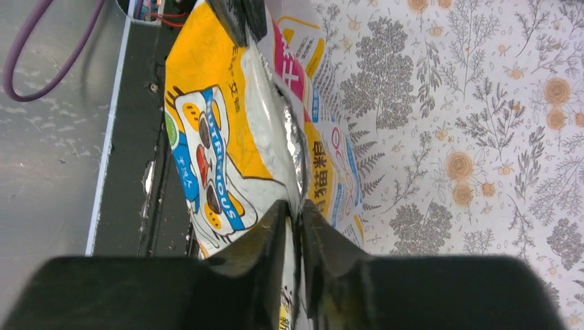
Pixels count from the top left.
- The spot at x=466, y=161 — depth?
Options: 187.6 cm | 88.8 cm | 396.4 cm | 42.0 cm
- 42.0 cm
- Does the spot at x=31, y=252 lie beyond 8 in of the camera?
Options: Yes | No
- Yes
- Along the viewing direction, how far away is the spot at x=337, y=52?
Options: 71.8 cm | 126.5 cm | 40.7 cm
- 40.7 cm
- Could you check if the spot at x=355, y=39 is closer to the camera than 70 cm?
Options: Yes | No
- Yes
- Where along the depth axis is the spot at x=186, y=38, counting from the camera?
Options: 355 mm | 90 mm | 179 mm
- 179 mm
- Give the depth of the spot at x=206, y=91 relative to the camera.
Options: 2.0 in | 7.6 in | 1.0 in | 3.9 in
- 7.6 in
